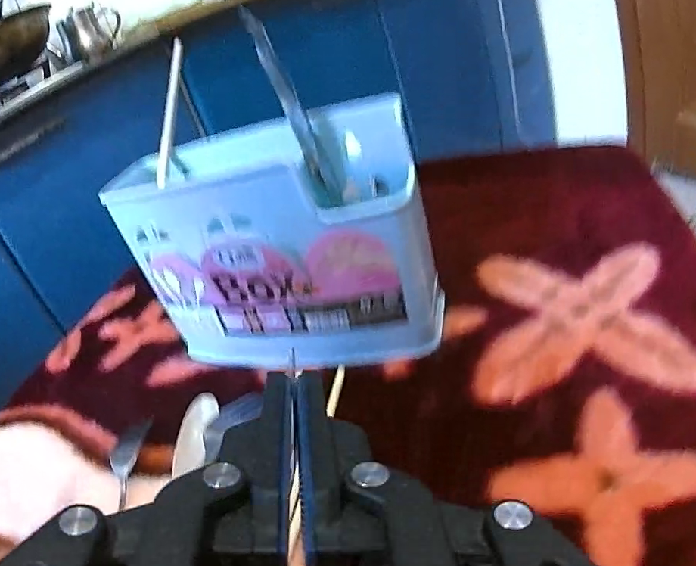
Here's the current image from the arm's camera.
deeper of the spoon at pixel (x=197, y=435) and point (x=155, y=375): Point (x=155, y=375)
point (x=596, y=432) depth estimate: 19.5 cm
estimated 3D distance, point (x=155, y=375) to the spoon at pixel (x=197, y=435): 9.1 cm
viewer distance to point (x=379, y=117): 25.0 cm
which farther point (x=445, y=41) or point (x=327, y=352): Point (x=445, y=41)
